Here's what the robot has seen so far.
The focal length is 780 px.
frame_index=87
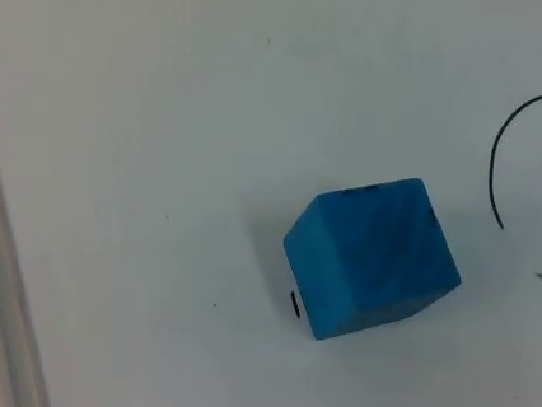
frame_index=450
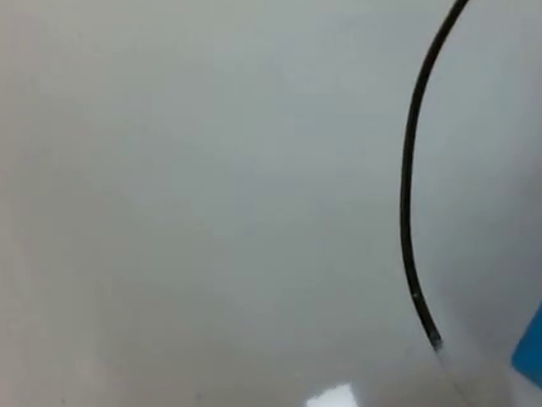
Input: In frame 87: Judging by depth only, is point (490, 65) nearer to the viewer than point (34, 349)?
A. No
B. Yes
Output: A
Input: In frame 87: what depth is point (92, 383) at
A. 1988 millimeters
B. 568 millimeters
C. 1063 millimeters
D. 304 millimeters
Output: D
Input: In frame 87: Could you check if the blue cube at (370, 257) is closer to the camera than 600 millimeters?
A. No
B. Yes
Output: B
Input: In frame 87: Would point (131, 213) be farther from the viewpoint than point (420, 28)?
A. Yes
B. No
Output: B
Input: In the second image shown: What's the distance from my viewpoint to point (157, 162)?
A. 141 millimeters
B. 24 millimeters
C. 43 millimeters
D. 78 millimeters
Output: A
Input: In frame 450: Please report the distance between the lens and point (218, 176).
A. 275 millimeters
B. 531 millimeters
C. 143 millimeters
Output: C
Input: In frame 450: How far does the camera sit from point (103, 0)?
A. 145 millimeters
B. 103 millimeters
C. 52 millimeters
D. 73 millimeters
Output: A
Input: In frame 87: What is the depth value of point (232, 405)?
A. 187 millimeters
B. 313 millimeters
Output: B
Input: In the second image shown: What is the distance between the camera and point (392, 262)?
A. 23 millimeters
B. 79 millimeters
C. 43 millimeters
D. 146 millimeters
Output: D
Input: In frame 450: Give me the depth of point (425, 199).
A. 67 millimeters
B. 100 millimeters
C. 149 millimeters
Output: C
